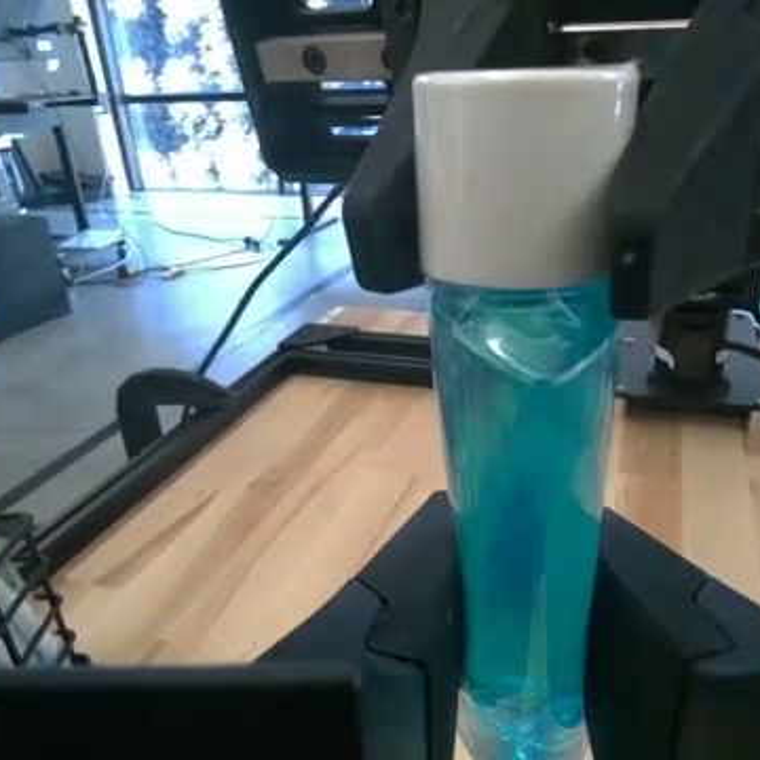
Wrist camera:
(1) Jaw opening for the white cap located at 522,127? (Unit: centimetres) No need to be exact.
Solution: roughly 2 centimetres
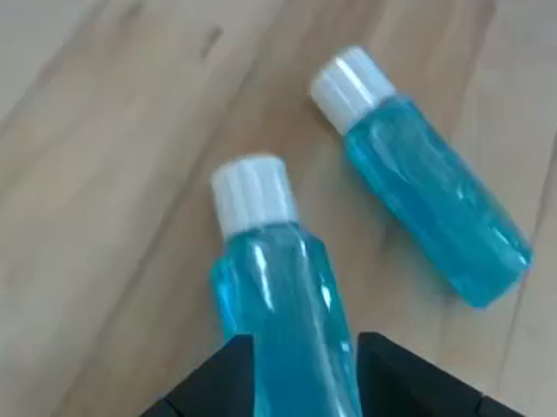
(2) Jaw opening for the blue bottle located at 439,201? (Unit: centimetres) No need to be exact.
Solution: roughly 3 centimetres
